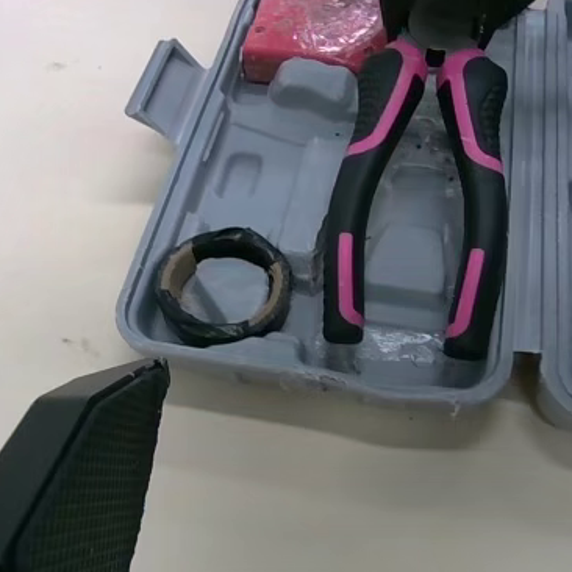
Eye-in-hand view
Give me the width of the black tape roll at column 180, row 310, please. Measure in mm. Leave out the unit.
44
Which is nearer to the camera, would you say: the black tape roll at column 180, row 310 or the pink tape measure at column 307, row 19?
black tape roll
